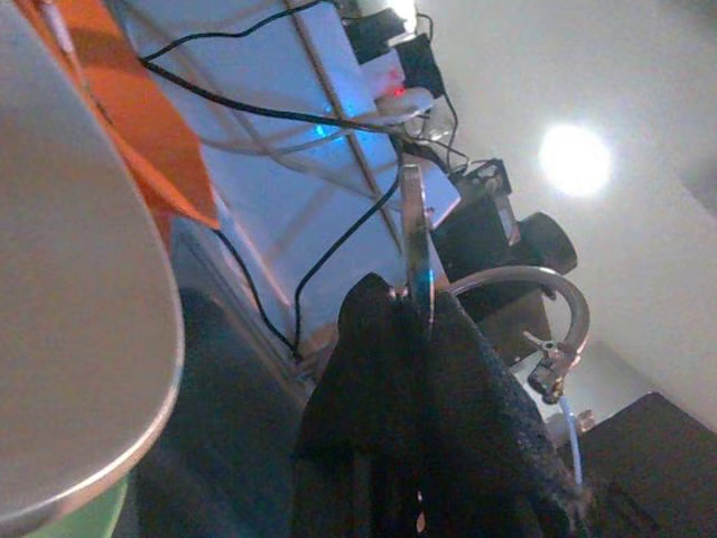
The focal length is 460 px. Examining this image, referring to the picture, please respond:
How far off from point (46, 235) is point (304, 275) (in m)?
0.429

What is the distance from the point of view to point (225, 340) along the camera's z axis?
1.505 ft

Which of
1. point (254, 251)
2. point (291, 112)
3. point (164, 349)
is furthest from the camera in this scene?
point (254, 251)

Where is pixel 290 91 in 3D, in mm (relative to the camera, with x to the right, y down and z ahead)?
(-68, -177, 447)

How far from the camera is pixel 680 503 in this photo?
0.510 metres

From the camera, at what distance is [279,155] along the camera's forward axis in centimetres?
47.7

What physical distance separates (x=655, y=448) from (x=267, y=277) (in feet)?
1.740

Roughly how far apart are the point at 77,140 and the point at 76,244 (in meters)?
0.037

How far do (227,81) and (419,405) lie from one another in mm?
431

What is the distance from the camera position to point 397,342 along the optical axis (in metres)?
0.074

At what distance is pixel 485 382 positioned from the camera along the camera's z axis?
2.56 inches

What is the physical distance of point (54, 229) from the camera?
0.400 feet

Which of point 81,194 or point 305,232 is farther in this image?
point 305,232

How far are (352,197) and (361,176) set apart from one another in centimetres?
2.6

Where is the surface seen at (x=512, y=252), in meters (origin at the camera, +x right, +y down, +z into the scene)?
(0.248, -0.028, 0.726)

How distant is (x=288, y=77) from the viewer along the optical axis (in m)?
0.440

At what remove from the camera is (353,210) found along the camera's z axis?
0.525m

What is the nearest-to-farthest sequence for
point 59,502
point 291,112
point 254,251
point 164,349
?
point 59,502 < point 164,349 < point 291,112 < point 254,251

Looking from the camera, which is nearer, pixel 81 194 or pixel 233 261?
pixel 81 194

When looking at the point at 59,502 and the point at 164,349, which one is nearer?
the point at 59,502

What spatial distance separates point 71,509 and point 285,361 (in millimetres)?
475

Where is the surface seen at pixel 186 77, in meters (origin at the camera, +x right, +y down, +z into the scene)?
(-0.159, -0.177, 0.414)

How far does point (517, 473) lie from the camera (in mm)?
56
